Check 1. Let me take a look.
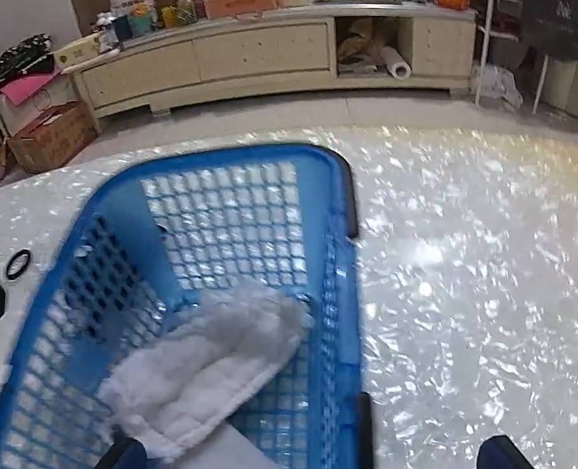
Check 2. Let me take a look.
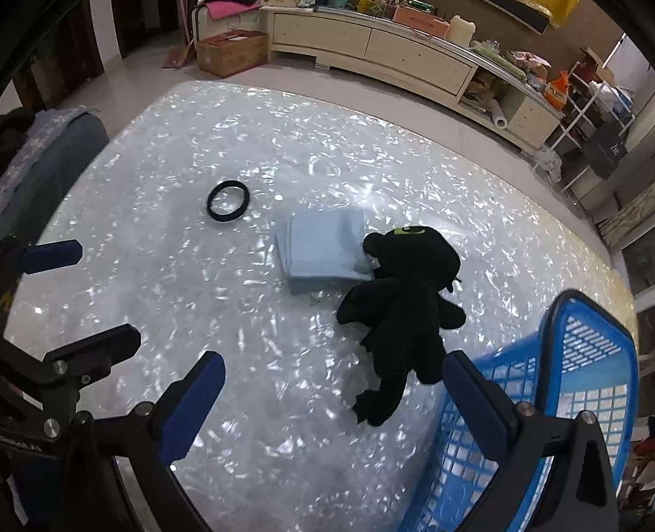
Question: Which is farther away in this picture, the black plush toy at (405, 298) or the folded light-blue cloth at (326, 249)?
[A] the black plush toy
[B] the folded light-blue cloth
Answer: B

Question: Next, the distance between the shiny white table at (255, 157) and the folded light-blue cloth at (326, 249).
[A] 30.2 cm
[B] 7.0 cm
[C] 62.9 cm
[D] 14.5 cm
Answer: D

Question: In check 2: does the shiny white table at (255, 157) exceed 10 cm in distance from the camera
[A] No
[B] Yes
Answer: B

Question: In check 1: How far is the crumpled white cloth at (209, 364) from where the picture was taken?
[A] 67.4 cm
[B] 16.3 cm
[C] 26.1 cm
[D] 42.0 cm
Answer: C

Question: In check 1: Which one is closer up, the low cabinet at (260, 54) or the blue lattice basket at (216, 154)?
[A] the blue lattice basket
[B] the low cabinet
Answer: A

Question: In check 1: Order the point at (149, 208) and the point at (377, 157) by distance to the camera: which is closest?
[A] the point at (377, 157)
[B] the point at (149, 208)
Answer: B

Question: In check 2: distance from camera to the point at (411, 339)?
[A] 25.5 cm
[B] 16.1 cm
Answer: B

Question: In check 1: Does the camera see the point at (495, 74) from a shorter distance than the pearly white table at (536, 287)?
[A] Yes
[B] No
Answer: B

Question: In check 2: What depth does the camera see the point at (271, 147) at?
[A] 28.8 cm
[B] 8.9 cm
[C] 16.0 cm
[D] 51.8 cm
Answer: A

